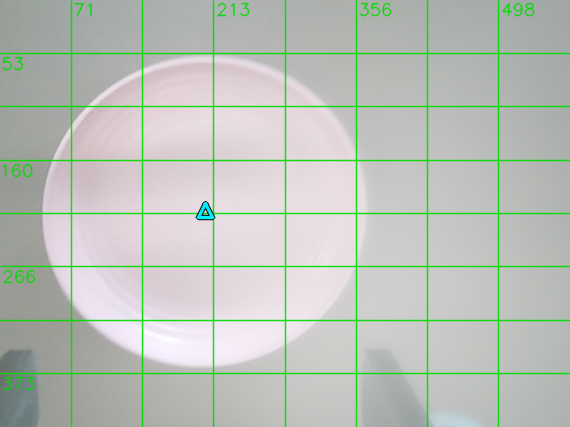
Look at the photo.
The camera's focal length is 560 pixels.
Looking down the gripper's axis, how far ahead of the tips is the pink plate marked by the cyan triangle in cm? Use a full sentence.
Along the tool axis, the pink plate marked by the cyan triangle sits beyond the tool tip by 20.1 centimetres.

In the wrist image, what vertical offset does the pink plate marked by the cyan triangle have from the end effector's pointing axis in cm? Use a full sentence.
The gripper's vertical error to the pink plate marked by the cyan triangle, expressed in its own frame, is 0.7 centimetres up.

